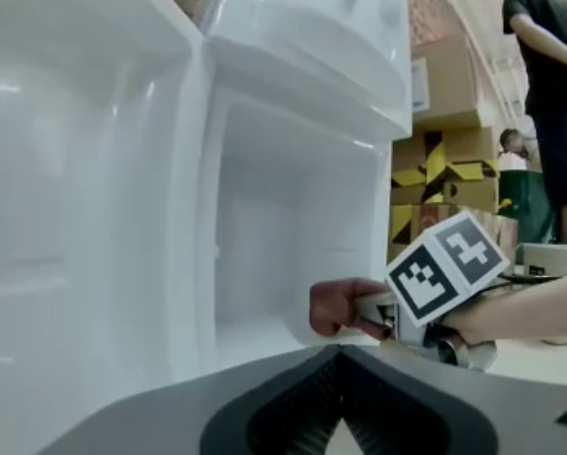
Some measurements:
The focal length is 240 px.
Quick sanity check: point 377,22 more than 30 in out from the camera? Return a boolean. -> False
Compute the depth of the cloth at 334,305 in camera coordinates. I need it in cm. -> 33.3 cm or so.
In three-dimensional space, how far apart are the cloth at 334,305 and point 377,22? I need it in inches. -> ~17.5 in
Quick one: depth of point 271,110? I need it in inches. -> I'd say 9.7 in.
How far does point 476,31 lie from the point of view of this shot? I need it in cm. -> Approximately 211.1 cm.
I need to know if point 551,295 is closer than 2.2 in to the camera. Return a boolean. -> False
